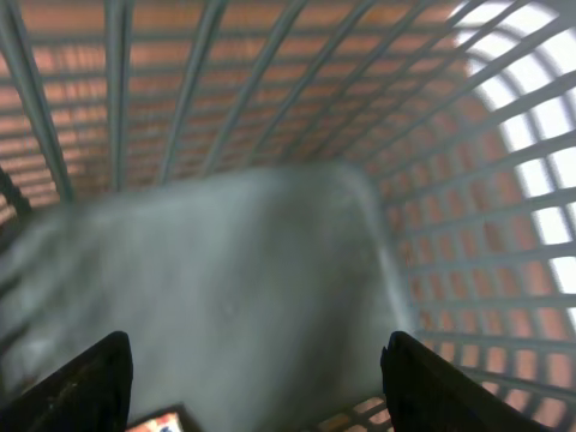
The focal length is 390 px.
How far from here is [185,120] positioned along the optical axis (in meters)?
0.23

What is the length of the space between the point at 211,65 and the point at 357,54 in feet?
0.28

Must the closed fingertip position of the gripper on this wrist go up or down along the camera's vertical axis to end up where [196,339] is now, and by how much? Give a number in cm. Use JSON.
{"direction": "down", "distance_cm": 6.8}

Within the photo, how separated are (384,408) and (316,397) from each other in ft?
0.19

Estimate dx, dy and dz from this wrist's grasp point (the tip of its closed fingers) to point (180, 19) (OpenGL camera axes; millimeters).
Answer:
(-33, 111, -55)

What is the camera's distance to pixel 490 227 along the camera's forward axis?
0.33 metres

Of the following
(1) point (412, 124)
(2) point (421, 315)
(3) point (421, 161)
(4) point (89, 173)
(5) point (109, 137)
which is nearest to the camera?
(5) point (109, 137)

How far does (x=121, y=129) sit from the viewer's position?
8.25 inches

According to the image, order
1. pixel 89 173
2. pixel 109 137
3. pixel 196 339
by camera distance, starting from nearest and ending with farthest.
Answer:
pixel 109 137
pixel 89 173
pixel 196 339

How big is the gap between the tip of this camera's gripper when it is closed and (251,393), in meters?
0.26

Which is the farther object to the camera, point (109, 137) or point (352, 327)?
point (352, 327)

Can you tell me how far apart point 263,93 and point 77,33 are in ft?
0.36

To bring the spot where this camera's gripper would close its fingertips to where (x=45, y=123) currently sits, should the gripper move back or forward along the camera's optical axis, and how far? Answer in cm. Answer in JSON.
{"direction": "forward", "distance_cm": 8.5}

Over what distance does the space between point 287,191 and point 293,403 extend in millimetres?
191

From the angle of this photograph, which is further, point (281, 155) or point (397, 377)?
point (281, 155)

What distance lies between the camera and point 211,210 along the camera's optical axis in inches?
13.59

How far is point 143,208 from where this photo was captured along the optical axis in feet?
1.05

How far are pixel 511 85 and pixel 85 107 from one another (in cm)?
27.5

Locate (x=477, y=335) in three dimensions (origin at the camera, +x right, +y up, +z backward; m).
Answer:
(0.160, -0.102, -0.345)

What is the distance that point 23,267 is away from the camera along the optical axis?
0.28m

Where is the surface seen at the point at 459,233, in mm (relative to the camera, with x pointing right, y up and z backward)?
(146, -15, -348)

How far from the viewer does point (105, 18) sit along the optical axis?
13.5cm

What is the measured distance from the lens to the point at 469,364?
0.35m

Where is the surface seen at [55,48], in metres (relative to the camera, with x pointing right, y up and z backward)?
(-0.088, 0.063, -0.139)

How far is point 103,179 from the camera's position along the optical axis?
0.27m

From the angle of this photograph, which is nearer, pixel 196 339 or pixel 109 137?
pixel 109 137

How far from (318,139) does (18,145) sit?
222 mm
